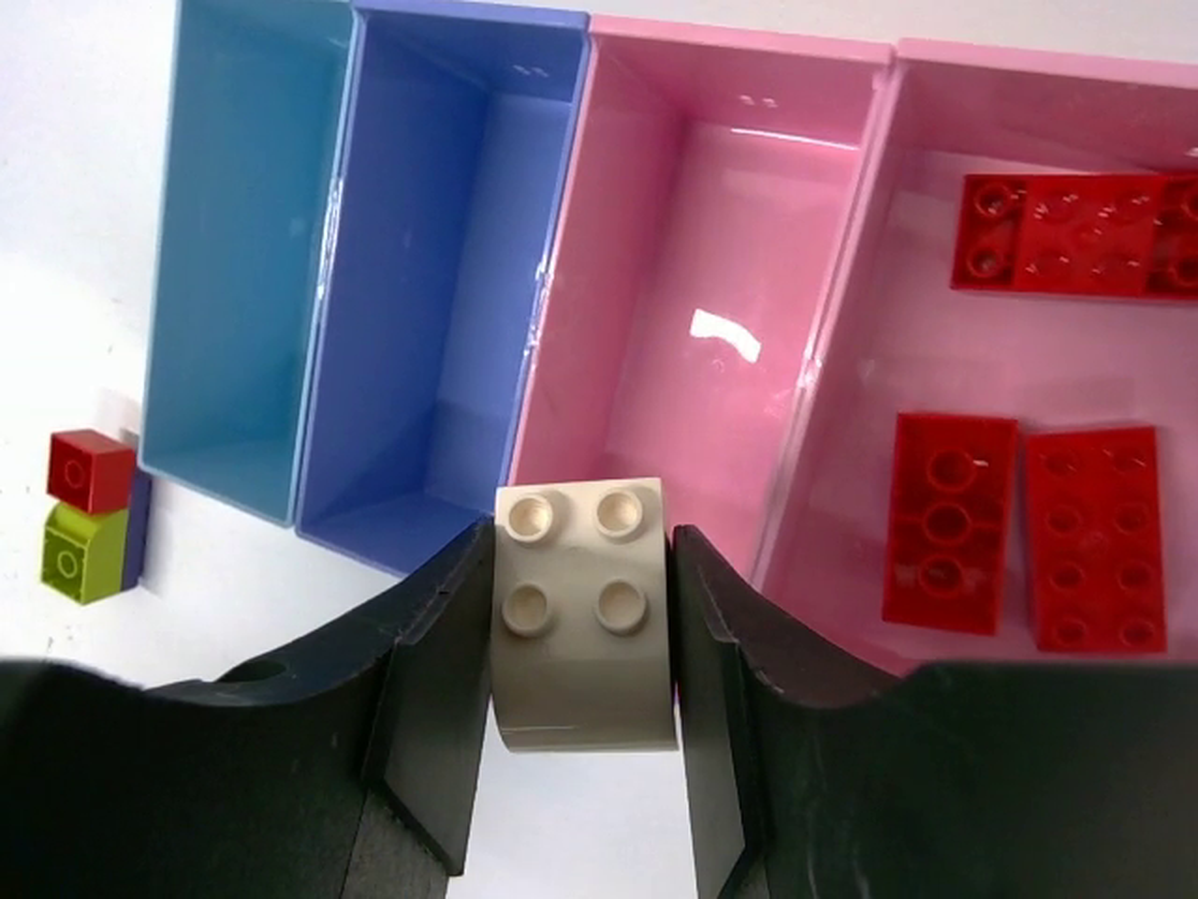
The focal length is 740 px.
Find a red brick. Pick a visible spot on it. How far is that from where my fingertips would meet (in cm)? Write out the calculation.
Where the fingertips would meet: at (586, 538), depth ≈ 14.9 cm
Red brick: at (88, 469), depth ≈ 33.9 cm
Ahead = object depth − fingertip depth = 33.9 − 14.9 = 19.0 cm
Right of the fingertips ≈ -24.0 cm
Down from the fingertips ≈ -0.7 cm
Distance = √(ahead² + right² + down²) = √(19.0² + (-24.0)² + (-0.7)²) = 30.6 cm
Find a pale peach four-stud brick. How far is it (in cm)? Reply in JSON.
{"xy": [581, 637], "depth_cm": 12.6}
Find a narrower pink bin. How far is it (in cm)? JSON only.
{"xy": [693, 225], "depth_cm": 24.8}
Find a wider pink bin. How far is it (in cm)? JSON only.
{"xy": [880, 375], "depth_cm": 23.2}
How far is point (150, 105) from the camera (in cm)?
33.5
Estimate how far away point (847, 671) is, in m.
0.075
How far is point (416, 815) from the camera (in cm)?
8.2
